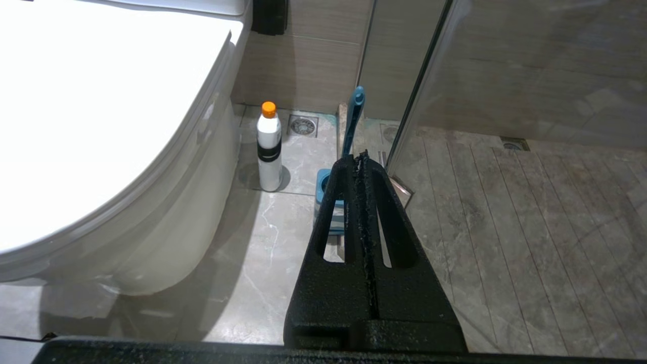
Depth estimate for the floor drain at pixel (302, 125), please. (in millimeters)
The depth is 987 millimeters.
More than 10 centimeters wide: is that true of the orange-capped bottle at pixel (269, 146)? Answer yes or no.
No
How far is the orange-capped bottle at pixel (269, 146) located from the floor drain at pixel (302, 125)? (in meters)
Estimated: 0.286 meters.
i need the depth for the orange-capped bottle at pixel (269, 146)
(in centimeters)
About 72.4 centimeters.
